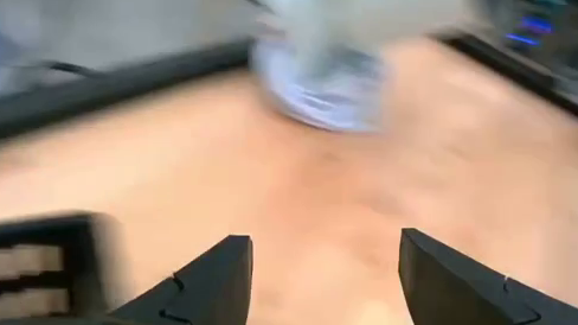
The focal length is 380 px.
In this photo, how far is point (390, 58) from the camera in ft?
1.670

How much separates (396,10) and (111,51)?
1822 millimetres

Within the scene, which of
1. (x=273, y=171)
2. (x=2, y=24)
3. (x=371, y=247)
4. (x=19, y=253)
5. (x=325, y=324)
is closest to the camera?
(x=19, y=253)

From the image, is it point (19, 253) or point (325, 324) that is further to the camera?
point (325, 324)

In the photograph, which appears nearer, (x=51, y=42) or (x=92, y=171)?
(x=92, y=171)

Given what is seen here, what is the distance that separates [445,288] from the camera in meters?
0.079

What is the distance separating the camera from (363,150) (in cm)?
32.6

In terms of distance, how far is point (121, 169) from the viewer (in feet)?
0.752

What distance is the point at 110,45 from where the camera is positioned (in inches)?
72.40

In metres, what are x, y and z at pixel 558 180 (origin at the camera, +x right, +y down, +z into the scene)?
(0.285, 0.020, 0.401)

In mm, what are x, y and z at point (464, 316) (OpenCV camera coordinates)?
(34, 29, 72)

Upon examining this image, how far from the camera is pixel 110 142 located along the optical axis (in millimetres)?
242

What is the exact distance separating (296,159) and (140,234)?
0.128 metres

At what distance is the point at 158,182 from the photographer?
0.230 m

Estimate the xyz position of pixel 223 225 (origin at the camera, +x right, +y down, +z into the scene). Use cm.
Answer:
(-3.8, 3.7, 22.1)

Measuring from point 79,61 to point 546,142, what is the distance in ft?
5.819

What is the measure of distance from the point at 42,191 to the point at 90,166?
3.0 centimetres

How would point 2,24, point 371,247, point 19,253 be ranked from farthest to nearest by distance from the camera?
point 2,24 → point 371,247 → point 19,253

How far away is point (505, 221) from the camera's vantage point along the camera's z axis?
316mm

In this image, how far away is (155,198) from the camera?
220 millimetres

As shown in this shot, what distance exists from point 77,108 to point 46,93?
0.019m

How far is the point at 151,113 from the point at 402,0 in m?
0.190

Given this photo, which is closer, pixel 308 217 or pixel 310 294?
pixel 310 294
